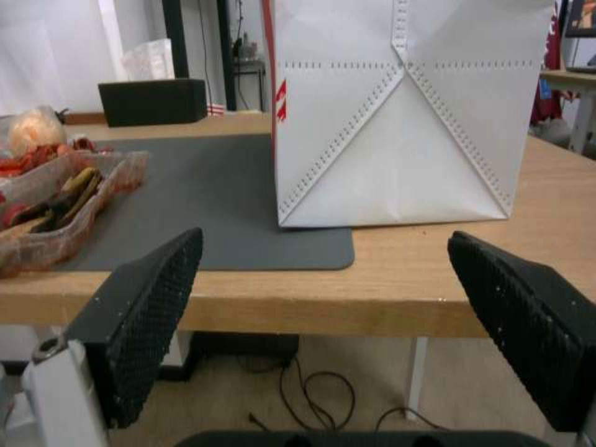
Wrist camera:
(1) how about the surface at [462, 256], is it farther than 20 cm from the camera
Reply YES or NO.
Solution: NO
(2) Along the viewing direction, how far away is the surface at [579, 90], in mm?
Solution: Approximately 1054 mm.
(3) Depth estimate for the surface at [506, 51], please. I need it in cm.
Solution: Roughly 22.1 cm.
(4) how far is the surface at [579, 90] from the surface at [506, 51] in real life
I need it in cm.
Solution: ~119.9 cm
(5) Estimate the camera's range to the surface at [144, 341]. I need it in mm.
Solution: The camera is 79 mm from the surface at [144, 341].
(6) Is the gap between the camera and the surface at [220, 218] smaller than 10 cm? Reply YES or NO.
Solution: NO
